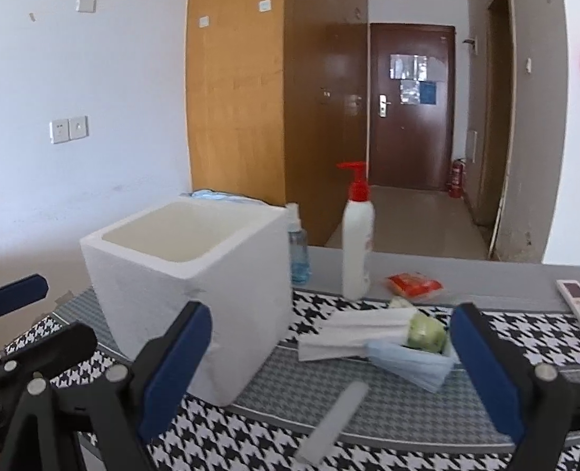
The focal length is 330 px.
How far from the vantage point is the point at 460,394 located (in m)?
0.277

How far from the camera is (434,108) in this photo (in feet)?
10.767

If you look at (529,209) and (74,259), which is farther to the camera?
(529,209)

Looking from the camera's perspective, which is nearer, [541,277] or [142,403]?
[142,403]

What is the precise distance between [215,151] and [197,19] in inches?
29.76

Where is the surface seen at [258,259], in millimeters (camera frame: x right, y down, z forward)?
(-31, 24, 319)

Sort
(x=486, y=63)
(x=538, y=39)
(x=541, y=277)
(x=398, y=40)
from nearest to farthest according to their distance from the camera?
(x=541, y=277) → (x=538, y=39) → (x=486, y=63) → (x=398, y=40)

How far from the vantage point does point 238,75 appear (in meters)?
1.451

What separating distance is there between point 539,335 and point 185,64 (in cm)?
185.6

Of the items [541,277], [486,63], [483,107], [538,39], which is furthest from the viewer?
[483,107]

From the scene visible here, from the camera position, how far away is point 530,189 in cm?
132.1

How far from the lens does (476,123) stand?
8.809 ft

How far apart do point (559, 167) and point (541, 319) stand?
1.052 meters

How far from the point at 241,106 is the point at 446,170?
2.915 metres

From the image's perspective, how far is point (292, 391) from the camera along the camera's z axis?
0.318 metres

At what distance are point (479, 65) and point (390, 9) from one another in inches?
53.51

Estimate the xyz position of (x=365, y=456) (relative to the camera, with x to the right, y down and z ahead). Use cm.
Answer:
(6.0, 19.9, 23.4)

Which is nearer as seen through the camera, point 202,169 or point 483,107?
point 202,169

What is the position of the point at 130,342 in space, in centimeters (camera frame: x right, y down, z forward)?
(-18.7, 12.4, 32.7)

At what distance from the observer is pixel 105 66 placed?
3.516ft

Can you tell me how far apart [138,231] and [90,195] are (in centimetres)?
104.0

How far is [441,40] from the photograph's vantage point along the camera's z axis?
2.924 meters

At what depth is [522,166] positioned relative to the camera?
145.0cm
